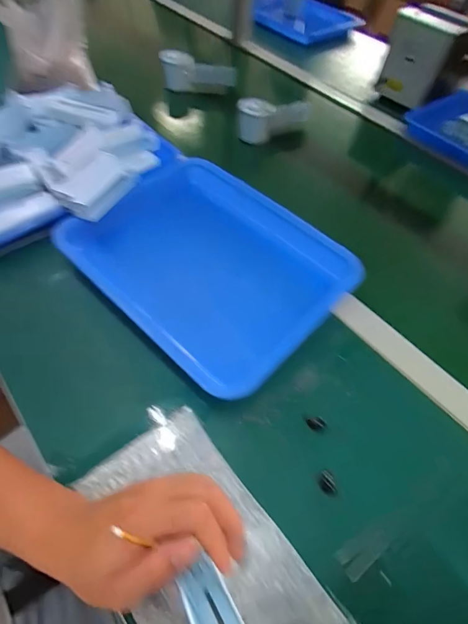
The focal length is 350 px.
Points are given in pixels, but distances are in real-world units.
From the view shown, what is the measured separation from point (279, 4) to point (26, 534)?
1.373 metres

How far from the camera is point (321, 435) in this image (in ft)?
1.180

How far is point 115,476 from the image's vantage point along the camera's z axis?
0.321m

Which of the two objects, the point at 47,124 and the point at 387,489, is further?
the point at 47,124

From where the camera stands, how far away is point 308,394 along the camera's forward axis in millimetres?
372

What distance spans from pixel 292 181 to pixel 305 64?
475 mm

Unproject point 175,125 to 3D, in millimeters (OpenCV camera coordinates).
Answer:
(-137, -436, 813)

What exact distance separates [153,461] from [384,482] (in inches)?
8.74

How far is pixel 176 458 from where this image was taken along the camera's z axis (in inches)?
12.86

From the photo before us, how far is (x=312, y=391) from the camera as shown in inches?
14.66

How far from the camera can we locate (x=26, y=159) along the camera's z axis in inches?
19.03

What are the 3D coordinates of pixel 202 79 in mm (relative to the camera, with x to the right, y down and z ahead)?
(-68, -505, 756)

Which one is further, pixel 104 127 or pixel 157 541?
pixel 104 127

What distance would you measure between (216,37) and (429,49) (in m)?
0.960

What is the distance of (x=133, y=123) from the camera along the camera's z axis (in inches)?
22.58

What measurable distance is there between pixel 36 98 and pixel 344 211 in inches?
30.64

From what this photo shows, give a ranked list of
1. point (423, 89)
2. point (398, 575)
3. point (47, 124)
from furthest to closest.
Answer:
point (423, 89) > point (47, 124) > point (398, 575)

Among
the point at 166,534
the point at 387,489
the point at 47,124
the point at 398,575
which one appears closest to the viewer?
the point at 166,534

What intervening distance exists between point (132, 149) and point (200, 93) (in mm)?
353

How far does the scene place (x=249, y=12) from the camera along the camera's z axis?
0.943m

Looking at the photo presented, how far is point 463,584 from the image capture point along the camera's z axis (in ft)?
0.934

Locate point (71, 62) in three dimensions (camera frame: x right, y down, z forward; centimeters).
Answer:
(-28.1, -42.9, 59.9)

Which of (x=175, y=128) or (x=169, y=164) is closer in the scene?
(x=169, y=164)
